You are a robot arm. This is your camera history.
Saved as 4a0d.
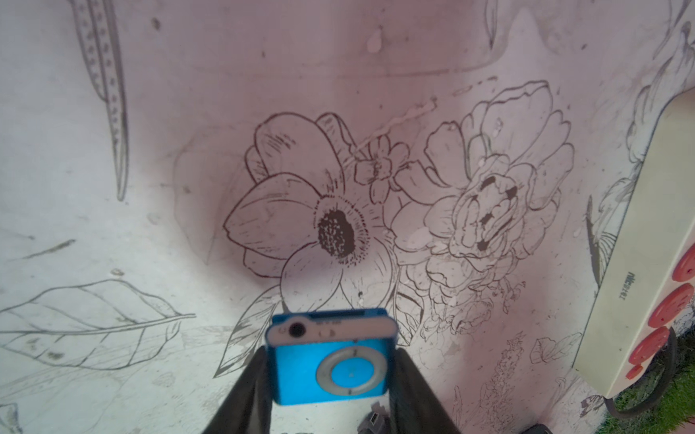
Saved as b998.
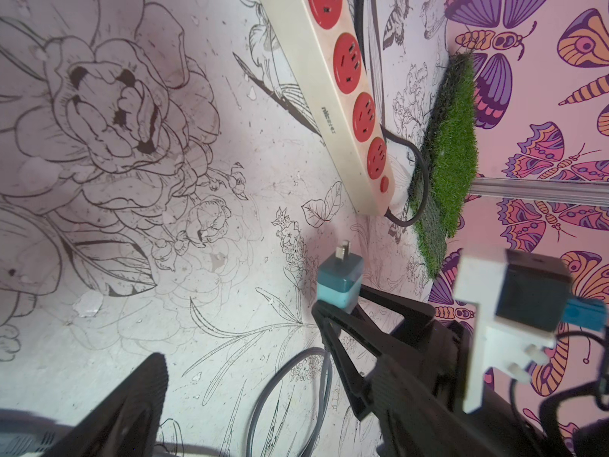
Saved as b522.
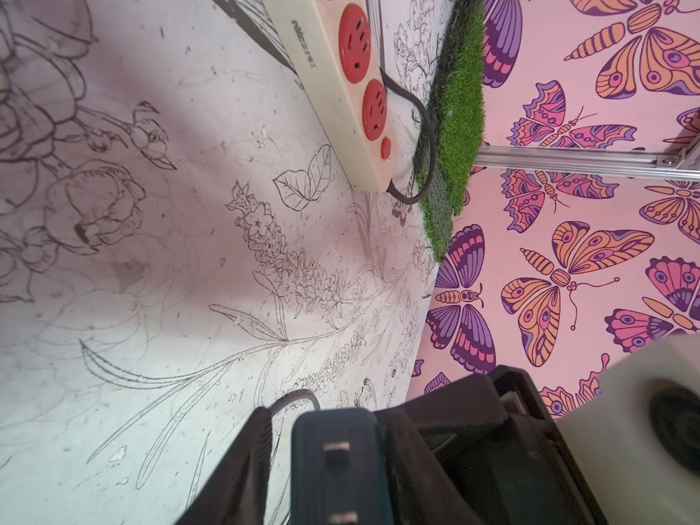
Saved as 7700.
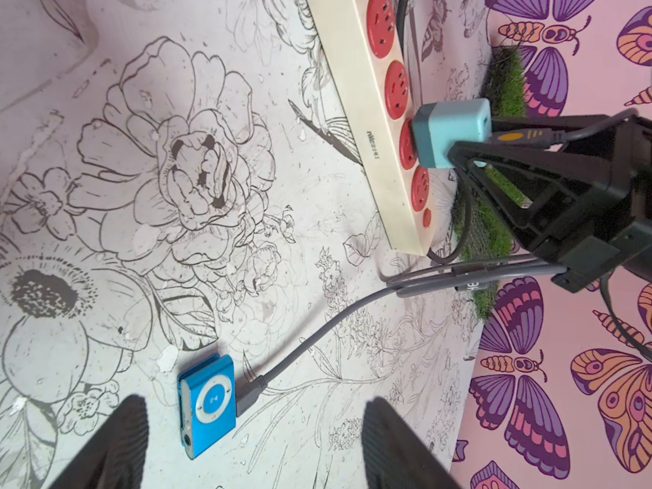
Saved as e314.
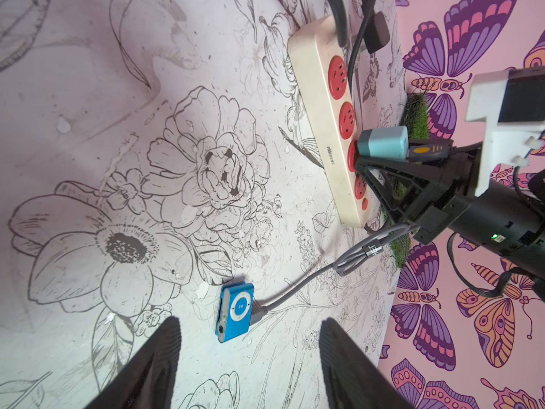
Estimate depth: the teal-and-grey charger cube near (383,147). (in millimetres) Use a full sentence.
The camera's distance to the teal-and-grey charger cube near (383,147) comes out to 262 millimetres.
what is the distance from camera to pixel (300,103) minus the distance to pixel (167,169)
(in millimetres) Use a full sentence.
Relative to pixel (167,169), pixel (300,103) is further back by 99 millimetres.
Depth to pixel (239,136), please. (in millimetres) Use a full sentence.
Looking through the camera, pixel (239,136) is about 180 millimetres away.
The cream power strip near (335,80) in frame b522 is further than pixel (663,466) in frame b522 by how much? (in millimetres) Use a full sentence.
The cream power strip near (335,80) in frame b522 sits deeper in the scene than pixel (663,466) in frame b522, by 86 millimetres.
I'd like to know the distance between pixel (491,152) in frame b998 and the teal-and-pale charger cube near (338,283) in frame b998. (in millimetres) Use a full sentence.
The Euclidean distance from pixel (491,152) in frame b998 to the teal-and-pale charger cube near (338,283) in frame b998 measures 684 millimetres.
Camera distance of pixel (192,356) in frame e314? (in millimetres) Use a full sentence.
Pixel (192,356) in frame e314 is at a depth of 171 millimetres.
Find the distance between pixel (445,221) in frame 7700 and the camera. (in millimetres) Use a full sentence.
Pixel (445,221) in frame 7700 is at a depth of 500 millimetres.
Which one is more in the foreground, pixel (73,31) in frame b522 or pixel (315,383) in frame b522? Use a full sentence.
For pixel (73,31) in frame b522 versus pixel (315,383) in frame b522, closer to the camera is pixel (73,31) in frame b522.
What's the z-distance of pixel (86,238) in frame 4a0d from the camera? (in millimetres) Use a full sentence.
The scene depth at pixel (86,238) in frame 4a0d is 77 millimetres.
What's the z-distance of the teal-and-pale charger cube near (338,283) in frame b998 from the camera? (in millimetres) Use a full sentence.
Along the camera's viewing axis, the teal-and-pale charger cube near (338,283) in frame b998 is 204 millimetres out.
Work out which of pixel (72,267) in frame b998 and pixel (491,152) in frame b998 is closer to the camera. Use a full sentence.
Measured from the camera, the closer of pixel (72,267) in frame b998 and pixel (491,152) in frame b998 is pixel (72,267) in frame b998.
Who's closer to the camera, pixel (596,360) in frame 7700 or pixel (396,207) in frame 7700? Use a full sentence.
Checking pixel (596,360) in frame 7700 against pixel (396,207) in frame 7700, the one with less depth is pixel (396,207) in frame 7700.
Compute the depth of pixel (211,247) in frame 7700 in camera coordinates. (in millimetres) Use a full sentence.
Judging by eye, pixel (211,247) in frame 7700 is 178 millimetres from the camera.
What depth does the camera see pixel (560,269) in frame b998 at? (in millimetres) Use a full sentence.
The z-distance from the camera to pixel (560,269) in frame b998 is 150 millimetres.
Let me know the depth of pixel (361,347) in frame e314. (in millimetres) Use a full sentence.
Pixel (361,347) in frame e314 lies at roughly 524 millimetres from the camera.
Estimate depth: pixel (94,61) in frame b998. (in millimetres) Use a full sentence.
Looking through the camera, pixel (94,61) in frame b998 is about 97 millimetres away.
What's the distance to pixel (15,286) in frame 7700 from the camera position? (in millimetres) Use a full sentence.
Relative to the camera, pixel (15,286) in frame 7700 sits at a depth of 108 millimetres.
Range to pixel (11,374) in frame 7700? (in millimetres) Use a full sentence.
Measured from the camera, pixel (11,374) in frame 7700 is 112 millimetres away.
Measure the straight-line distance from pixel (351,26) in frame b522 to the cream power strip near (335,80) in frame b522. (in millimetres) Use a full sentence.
Taking depth into account, pixel (351,26) in frame b522 and the cream power strip near (335,80) in frame b522 are 28 millimetres apart.
